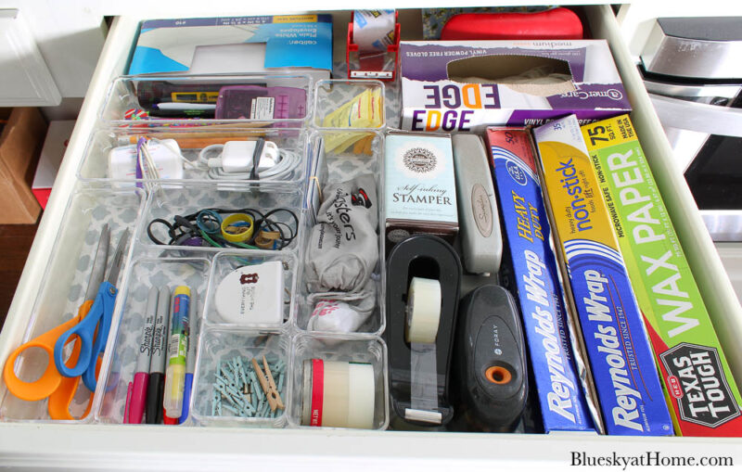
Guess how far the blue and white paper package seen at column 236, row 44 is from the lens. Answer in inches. The blue and white paper package seen at column 236, row 44 sits about 33.8 in away.
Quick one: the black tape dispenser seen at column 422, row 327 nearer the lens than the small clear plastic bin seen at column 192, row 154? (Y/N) Y
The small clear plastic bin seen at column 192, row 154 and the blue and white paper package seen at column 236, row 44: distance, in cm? I'd say 15.6 cm.
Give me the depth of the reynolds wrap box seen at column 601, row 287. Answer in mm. Approximately 655 mm.
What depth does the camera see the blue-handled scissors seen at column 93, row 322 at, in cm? It's about 64.5 cm away.
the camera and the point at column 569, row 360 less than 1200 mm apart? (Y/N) Y
